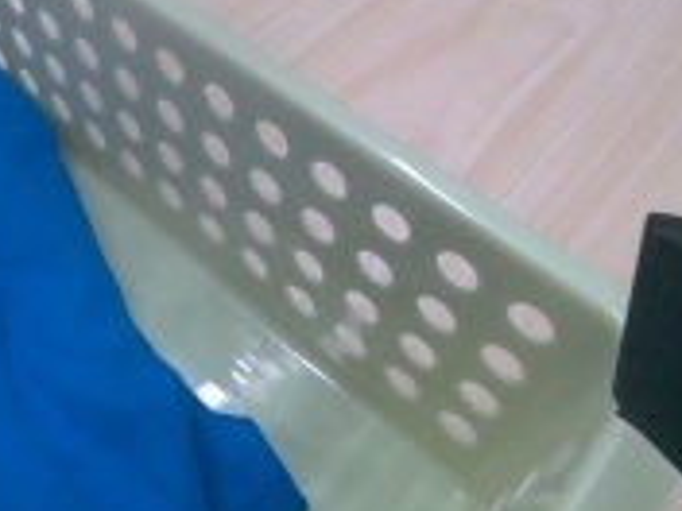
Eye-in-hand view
Which is closer to the camera if you compare pixel (470, 319) and pixel (195, 373)?
=> pixel (470, 319)
When you look at this picture and think about how far things are from the camera, which would you say is nearer, pixel (563, 272) or pixel (556, 145)?
=> pixel (563, 272)
please estimate depth for pixel (528, 327)
(Unit: centimetres)
=> 16.0
In this picture, how far from the camera is pixel (528, 443) (centimetres)?
=> 18.2
What depth does the camera see pixel (416, 319) at (centimetres)?
=> 18.1
If you measured straight from pixel (563, 272) to pixel (528, 327) with a ruler, what would you get (centimetres)?
=> 1.5
